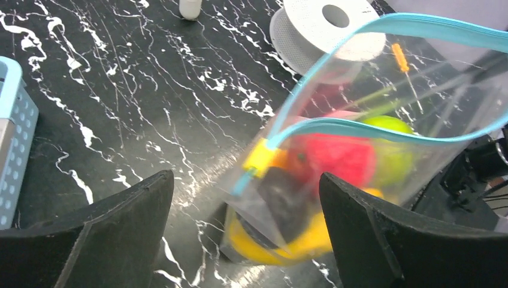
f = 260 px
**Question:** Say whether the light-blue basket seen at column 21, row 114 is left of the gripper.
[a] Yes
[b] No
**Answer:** [a]

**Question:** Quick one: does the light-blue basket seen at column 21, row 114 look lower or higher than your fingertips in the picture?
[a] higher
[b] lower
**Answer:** [a]

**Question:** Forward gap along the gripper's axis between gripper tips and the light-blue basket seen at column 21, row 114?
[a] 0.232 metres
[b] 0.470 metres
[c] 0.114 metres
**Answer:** [c]

